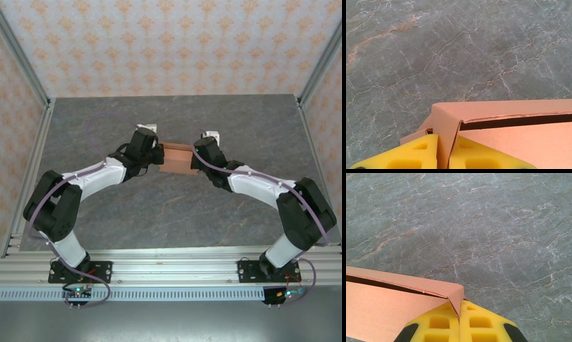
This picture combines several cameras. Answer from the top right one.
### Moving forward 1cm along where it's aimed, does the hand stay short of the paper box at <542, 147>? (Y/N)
Y.

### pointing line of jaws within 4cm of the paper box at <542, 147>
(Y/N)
N.

